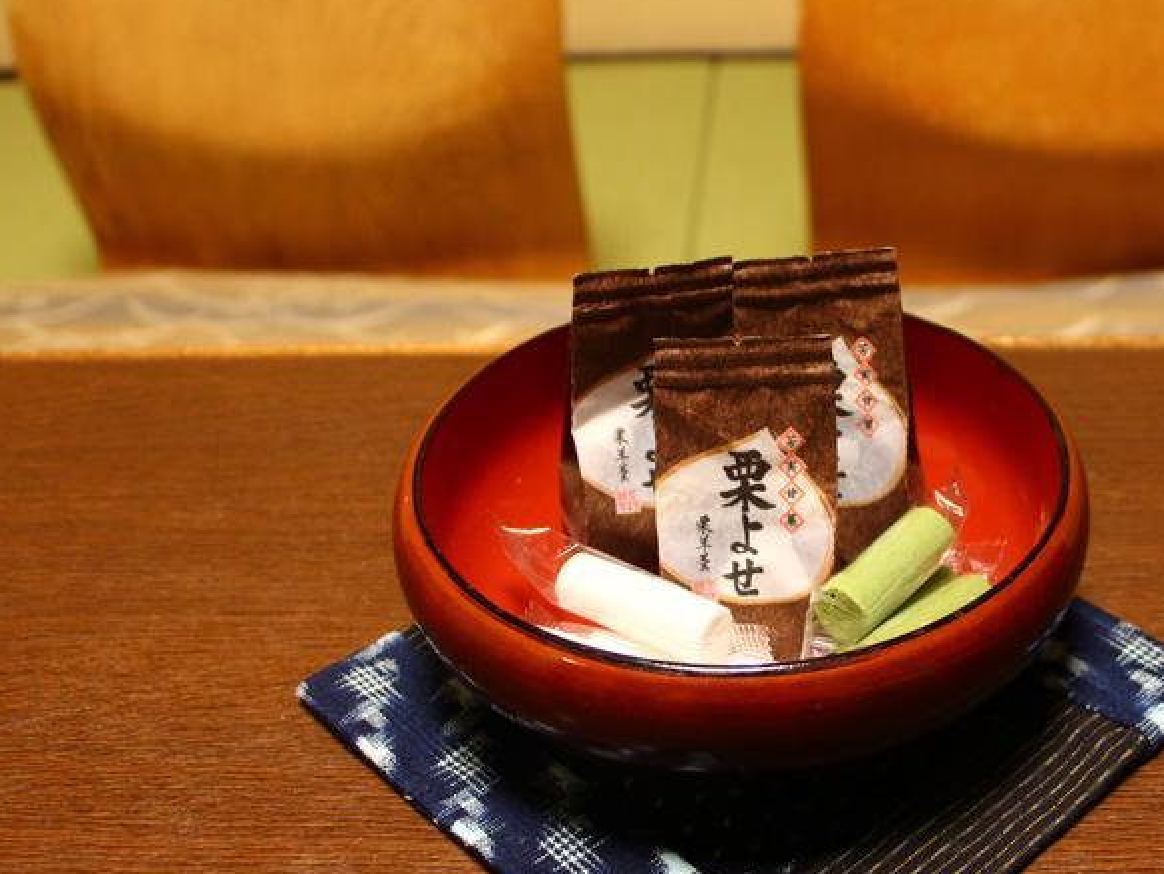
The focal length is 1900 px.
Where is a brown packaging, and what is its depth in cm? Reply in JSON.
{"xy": [747, 476], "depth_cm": 51.2}
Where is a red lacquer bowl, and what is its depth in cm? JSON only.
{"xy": [773, 697], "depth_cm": 45.5}
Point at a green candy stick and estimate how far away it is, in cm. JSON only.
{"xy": [884, 576], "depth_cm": 49.8}
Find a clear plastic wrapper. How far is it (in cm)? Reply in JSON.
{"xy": [625, 604], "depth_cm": 50.2}
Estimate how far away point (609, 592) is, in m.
0.505
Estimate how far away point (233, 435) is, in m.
0.653
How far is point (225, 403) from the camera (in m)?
0.672
